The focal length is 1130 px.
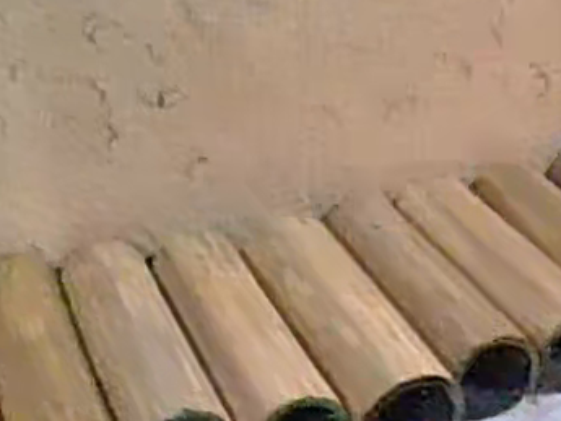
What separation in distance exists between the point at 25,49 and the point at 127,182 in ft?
0.327

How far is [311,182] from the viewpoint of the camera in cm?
72.1

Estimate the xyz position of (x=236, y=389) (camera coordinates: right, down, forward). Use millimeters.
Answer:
(-22, 91, 568)

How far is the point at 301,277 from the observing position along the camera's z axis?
2.125ft

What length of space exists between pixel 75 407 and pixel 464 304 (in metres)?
0.215

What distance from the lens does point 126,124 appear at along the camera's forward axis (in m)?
0.653

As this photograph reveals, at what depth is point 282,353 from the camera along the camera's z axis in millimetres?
586

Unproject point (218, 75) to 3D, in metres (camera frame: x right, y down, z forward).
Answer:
(-0.037, -0.080, 0.677)

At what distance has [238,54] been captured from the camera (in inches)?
26.67

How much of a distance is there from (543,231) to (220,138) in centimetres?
20.7

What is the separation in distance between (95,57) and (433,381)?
259 mm

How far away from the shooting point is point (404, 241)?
2.229ft

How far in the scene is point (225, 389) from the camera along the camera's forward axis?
571 millimetres

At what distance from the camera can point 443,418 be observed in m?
0.559

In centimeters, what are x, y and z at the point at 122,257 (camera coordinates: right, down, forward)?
(-9.4, 2.8, 67.2)

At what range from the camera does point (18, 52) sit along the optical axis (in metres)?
0.621

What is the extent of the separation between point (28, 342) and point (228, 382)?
0.386 feet

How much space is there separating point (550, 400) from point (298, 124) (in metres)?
0.229
